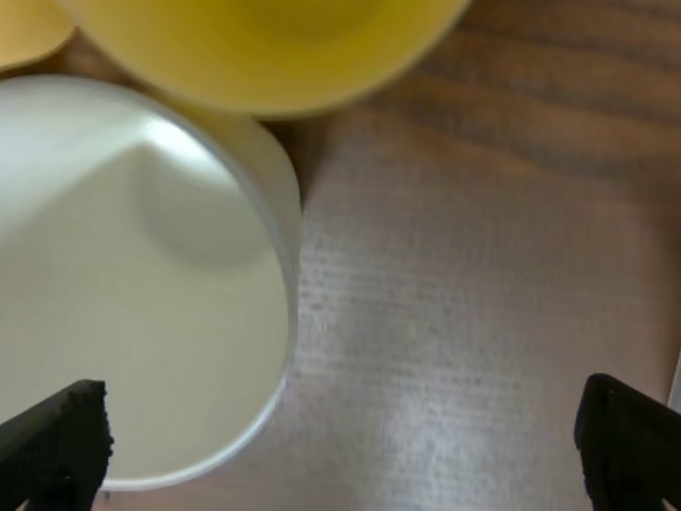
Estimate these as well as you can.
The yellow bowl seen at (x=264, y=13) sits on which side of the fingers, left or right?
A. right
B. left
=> B
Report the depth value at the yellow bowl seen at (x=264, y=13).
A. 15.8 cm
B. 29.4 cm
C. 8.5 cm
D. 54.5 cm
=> A
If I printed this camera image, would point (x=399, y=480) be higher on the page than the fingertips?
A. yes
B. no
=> B
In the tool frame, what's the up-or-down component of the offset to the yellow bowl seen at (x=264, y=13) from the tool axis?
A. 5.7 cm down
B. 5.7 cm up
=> B
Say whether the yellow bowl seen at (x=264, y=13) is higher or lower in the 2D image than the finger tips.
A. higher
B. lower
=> A
